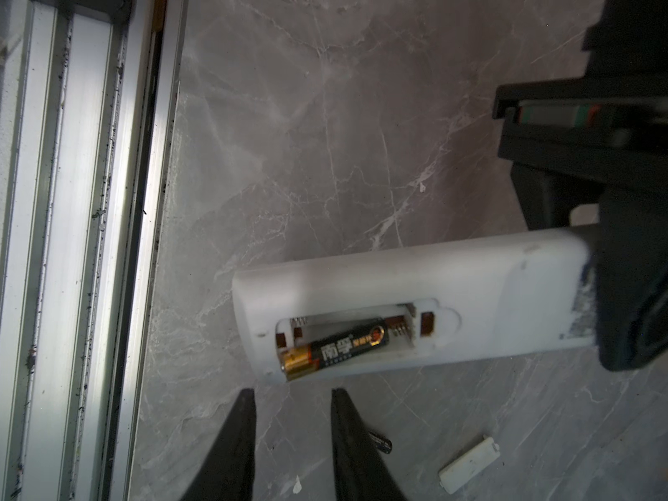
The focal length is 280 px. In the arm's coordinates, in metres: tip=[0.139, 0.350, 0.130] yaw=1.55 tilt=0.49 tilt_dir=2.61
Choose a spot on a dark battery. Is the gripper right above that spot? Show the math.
Dark battery: pixel (345, 345)
Spot straight below the gripper: (286, 382)
Gap right in the image ~ 0.023 m
Gap up in the image ~ 0.012 m
Image right, in the arm's axes = (cos(yaw), sin(yaw)) = (cos(1.55), sin(1.55)) = (0.021, 1.000)
Image up, in the arm's axes = (-sin(yaw), cos(yaw)) = (-1.000, 0.021)
Move = gap right * image right + gap up * image up = 0.023 * (0.021, 1.000) + 0.012 * (-1.000, 0.021) = (-0.012, 0.023) m
New position = tip + move = (0.139, 0.350) + (-0.012, 0.023) = (0.127, 0.373) m
Distance to move = sqrt((-0.012)**2 + 0.023**2) = 0.026 m
Lined up (within 0.02 m)? 0.026 >= 0.02, so no
